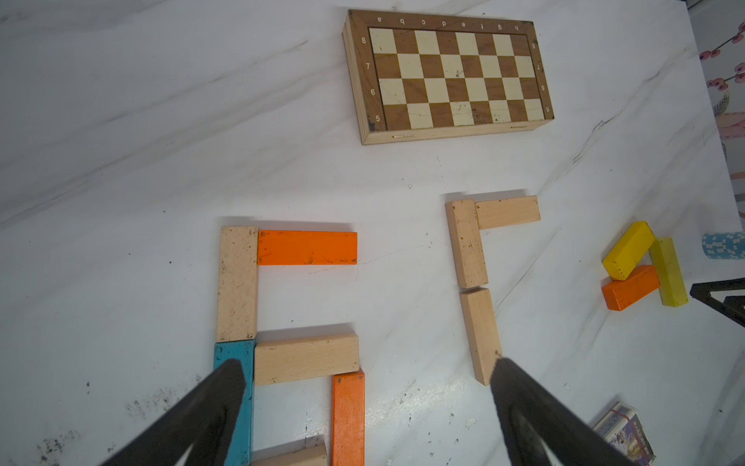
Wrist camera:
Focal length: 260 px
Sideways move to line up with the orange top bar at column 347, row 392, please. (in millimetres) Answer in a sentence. My estimate is 19 mm to the left.
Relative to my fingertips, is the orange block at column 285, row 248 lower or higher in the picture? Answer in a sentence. The orange block at column 285, row 248 is higher in the picture.
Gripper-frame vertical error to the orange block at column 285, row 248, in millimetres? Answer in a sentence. It's 34 mm down in the gripper's frame.
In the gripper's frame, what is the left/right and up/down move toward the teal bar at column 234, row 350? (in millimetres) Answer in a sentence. Move the gripper 110 mm to the left and 92 mm down.
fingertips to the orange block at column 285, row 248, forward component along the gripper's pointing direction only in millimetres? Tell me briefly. Still 138 mm.
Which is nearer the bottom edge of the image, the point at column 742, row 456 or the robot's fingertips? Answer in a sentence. The point at column 742, row 456 is nearer the bottom of the image than the robot's fingertips.
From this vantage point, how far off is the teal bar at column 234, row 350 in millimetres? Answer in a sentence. That's 213 mm.
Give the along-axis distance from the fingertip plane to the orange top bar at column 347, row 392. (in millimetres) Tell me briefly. 84 mm from the fingertips.
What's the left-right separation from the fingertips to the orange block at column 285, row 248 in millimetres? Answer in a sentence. It's 74 mm to the left.
